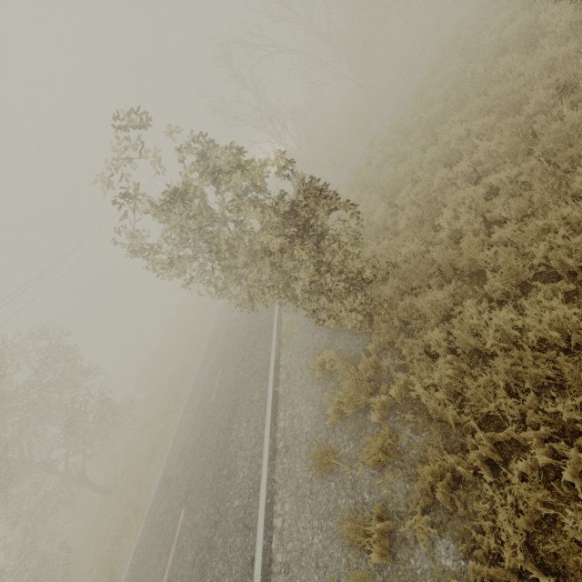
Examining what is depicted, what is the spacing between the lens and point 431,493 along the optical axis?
11.8 ft

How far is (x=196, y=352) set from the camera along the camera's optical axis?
18.8 metres

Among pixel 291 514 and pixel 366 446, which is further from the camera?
pixel 291 514

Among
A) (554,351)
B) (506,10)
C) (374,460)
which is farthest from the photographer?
(506,10)

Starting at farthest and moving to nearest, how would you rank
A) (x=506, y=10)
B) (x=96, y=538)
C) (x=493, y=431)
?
(x=96, y=538) → (x=506, y=10) → (x=493, y=431)

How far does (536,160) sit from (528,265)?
243 cm

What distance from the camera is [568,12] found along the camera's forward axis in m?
6.61

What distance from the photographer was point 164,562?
741 centimetres

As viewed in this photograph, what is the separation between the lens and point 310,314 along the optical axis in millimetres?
6785

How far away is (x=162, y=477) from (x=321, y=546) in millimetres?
9057

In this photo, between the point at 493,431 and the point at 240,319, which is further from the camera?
the point at 240,319

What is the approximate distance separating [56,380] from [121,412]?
4087mm

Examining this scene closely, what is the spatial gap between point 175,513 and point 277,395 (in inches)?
185

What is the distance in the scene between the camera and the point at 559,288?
156 inches

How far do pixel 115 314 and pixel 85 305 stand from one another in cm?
636

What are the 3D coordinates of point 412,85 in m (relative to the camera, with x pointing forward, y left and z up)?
(14.43, -6.02, 10.17)

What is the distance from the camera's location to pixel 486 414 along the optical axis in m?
3.67

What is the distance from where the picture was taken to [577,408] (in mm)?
3203

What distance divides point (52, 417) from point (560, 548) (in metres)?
19.9

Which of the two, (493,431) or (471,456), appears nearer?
(471,456)

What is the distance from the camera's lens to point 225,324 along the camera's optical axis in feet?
53.1

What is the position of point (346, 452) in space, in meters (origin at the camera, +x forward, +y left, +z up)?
(5.13, -0.97, -2.85)
